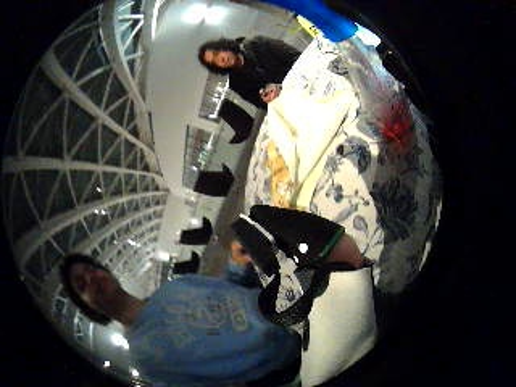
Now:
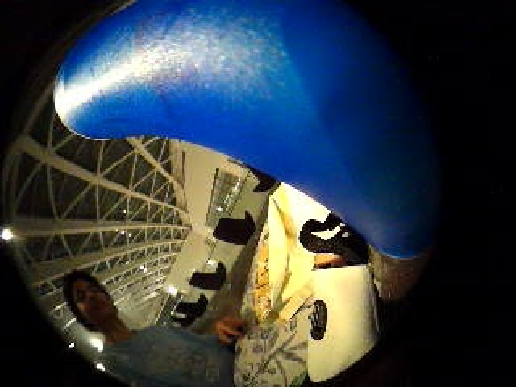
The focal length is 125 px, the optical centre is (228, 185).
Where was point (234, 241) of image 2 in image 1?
[215, 193]
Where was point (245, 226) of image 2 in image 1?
[224, 177]
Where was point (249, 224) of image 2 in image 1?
[227, 175]
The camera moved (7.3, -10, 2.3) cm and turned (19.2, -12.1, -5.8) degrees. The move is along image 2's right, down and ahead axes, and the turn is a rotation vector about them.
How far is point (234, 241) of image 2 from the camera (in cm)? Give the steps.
Same point in image 1: (215, 193)
Lens distortion: small
With the camera's turn undone = (215, 193) rotated by (-19.2, 12.1, 5.8) degrees = (239, 238)
Parallax in x = 239 - 234 = 5 px, too small to triangulate
Estimated depth: about 200.5 cm
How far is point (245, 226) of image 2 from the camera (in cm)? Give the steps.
Same point in image 1: (224, 177)
Lens distortion: small
With the camera's turn undone = (224, 177) rotated by (-19.2, 12.1, 5.8) degrees = (250, 221)
Parallax in x = 250 - 245 = 5 px, too small to triangulate
Estimated depth: about 221.9 cm
